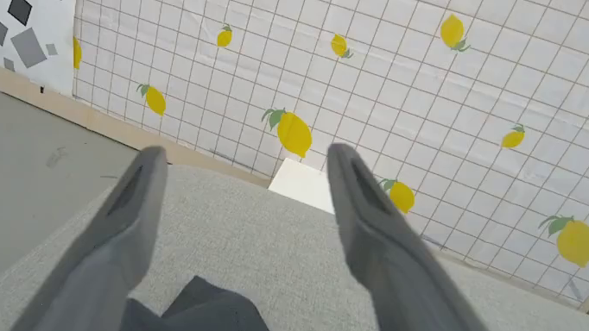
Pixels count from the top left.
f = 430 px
In this picture, how far from the camera is the point at [330, 45]? Use inches. Answer: 33in
farther from camera: the point at [579, 97] than the point at [164, 112]? Answer: No
Let me know the depth of the lemon-print panel at pixel [370, 50]. Use inches. Answer: 33in
Report the depth value at the point at [307, 291]. Use inches. Answer: 13in
Say the depth of the point at [20, 182]. Use inches. Answer: 33in
How far is the point at [88, 150] from where the picture was taken? Use inches. Answer: 40in
80in: is the point at [520, 177] farther than that from the camera? Answer: No
